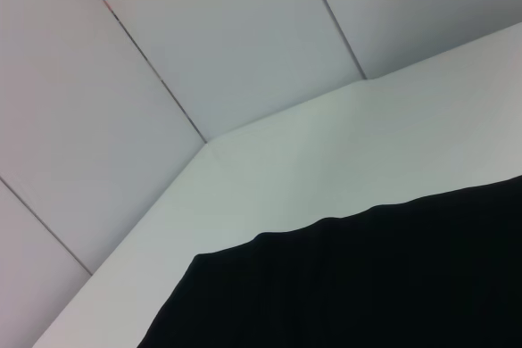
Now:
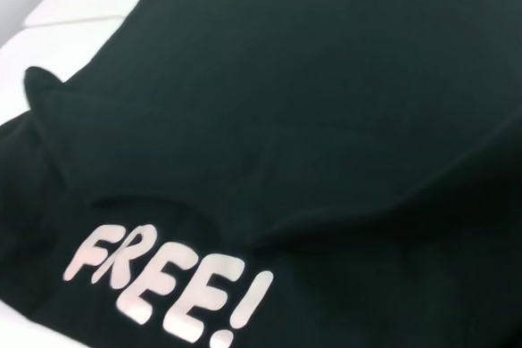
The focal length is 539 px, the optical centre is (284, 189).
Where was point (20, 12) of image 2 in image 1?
[21, 342]
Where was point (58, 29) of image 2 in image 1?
out of view
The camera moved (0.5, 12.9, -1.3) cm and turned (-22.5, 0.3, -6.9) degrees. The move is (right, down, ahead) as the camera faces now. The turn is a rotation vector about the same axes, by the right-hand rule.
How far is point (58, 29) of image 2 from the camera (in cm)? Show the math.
In image 1: out of view, so can't triangulate
Depth ≈ 72.9 cm
